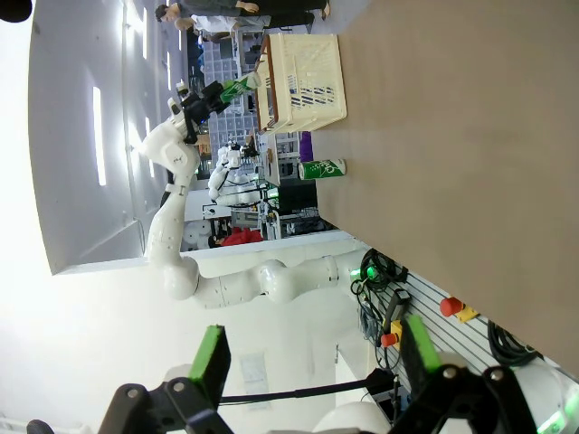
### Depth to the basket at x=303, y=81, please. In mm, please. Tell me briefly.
I'd say 829 millimeters.

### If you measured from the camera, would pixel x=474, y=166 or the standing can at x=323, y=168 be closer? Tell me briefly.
Closer: pixel x=474, y=166

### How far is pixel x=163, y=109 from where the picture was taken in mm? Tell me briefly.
Pixel x=163, y=109 sits about 5425 millimeters away.

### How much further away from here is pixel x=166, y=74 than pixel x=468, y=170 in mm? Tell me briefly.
I'd say 5208 millimeters.

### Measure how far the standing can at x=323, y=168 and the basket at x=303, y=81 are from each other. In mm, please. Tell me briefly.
~257 millimeters

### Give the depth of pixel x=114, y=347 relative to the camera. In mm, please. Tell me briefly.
Approximately 1957 millimeters.

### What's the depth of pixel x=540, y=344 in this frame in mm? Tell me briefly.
Pixel x=540, y=344 sits about 316 millimeters away.

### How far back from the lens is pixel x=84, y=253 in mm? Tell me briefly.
Maybe 2462 millimeters.

